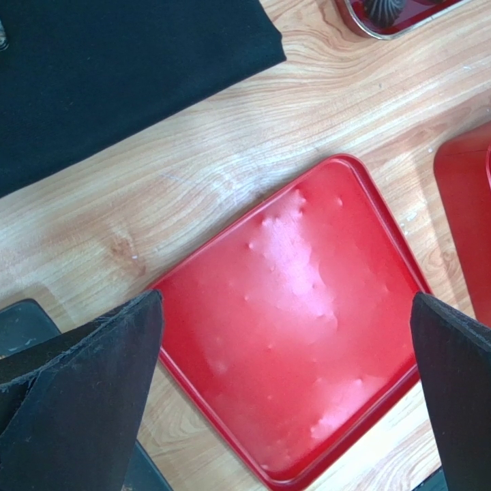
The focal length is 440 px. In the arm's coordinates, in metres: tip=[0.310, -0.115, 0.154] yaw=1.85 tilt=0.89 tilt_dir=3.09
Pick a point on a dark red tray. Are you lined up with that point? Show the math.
Dark red tray: at (290, 359)
Spot straight below the gripper: (202, 268)
Error right in the picture ≈ 0.063 m
Error up in the picture ≈ -0.066 m
Picture right, in the arm's axes = (cos(yaw), sin(yaw)) = (cos(1.85), sin(1.85)) = (-0.276, 0.961)
Picture up, in the arm's axes = (-sin(yaw), cos(yaw)) = (-0.961, -0.276)
Move = error right × picture right + error up × picture up = 0.063 × (-0.276, 0.961) + (-0.066) × (-0.961, -0.276) = (0.046, 0.079) m
New position = tip + move = (0.310, -0.115) + (0.046, 0.079) = (0.356, -0.036) m
Distance to move = √(0.046² + 0.079²) = 0.091 m
Lined up (within 0.02 m)? 0.091 ≥ 0.02, so no
